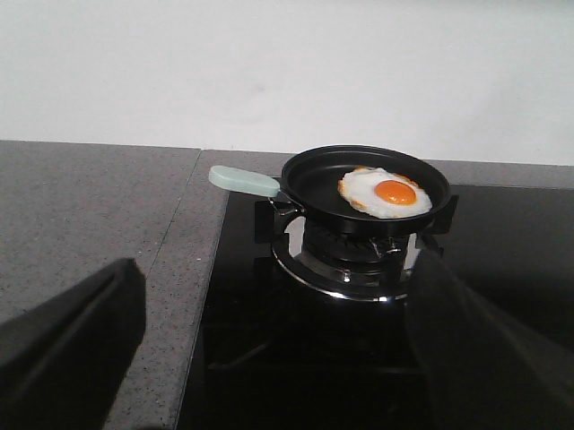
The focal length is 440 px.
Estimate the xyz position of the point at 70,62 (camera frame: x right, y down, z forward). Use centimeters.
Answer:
(-31.4, -19.2, 64.1)

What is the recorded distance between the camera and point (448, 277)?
0.096 metres

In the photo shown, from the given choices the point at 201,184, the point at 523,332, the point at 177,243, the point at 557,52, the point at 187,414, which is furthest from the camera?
the point at 557,52

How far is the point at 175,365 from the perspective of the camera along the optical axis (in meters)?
0.336

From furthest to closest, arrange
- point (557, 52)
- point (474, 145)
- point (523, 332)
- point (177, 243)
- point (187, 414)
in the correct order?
point (474, 145)
point (557, 52)
point (177, 243)
point (187, 414)
point (523, 332)

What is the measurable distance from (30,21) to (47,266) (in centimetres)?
37.9

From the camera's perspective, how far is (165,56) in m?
0.640

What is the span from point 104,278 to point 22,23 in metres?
0.667

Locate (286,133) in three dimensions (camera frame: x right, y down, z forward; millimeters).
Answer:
(-2, -100, 704)

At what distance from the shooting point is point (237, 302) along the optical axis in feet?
1.299

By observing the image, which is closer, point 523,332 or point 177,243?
point 523,332

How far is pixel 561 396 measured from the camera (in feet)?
0.210

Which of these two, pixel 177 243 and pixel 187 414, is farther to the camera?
pixel 177 243

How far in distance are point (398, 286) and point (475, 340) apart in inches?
13.41

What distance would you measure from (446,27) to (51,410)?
0.674 meters

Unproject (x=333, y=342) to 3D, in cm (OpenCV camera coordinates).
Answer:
(3.7, 12.0, 36.0)

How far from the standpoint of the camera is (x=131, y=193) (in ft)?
1.862

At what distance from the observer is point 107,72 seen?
2.129 feet

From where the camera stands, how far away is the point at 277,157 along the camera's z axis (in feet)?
2.304

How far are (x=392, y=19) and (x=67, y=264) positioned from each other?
516 millimetres

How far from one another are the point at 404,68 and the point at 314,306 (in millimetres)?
417

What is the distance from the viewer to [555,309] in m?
0.407
